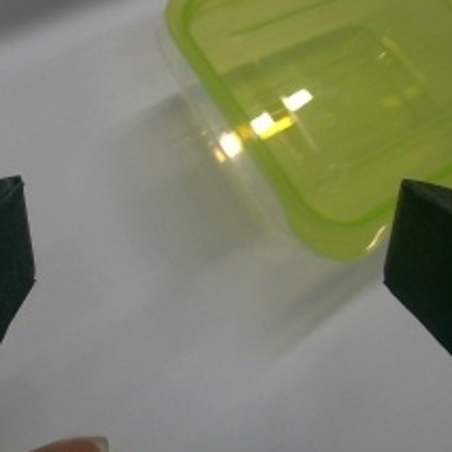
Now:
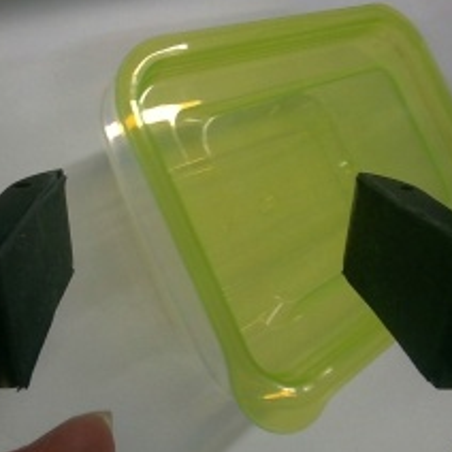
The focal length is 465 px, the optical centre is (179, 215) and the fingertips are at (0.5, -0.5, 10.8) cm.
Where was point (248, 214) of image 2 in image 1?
[312, 128]
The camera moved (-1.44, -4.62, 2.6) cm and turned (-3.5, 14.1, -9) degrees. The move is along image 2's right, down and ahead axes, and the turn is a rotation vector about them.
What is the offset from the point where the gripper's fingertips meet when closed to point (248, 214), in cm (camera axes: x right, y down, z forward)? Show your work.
In image 1: (312, 128)
Lens distortion: small
Corrected for the turn = (312, 128) rotated by (3.5, -14.1, 9) degrees = (209, 115)
Parallax in y = 115 - 214 = -99 px
Pixels from centre = 115 - 215 = -100 px
Depth = (focal length × move down - pixels from centre × move ahead) / parallax = (465 × (-4.62) - (-100) × 2.6) / (-99) = (-2148.3 - (-260)) / (-99) = -1888.3 / (-99) = 19.1 cm
Right of the camera = (x - centre x) × depth / focal length = (248 - 179) × 19.1 / 465 = 2.8 cm
Down from the camera = (y - centre y) × depth / focal length = (214 - 215) × 19.1 / 465 = 0.0 cm
Offset = (right, down, depth) - fingertips = (2.8, 0.0, 19.1) - (0.5, -0.5, 10.8) = (2.3, 0.5, 8.3) cm
Between the fingers? no
